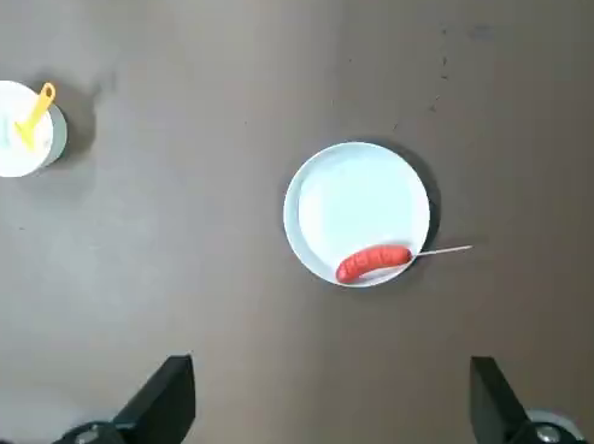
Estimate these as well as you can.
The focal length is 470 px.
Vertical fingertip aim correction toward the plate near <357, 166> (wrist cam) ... up
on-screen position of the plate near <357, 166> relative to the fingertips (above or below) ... above
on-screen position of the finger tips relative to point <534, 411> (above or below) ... above
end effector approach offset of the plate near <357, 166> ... 45 centimetres
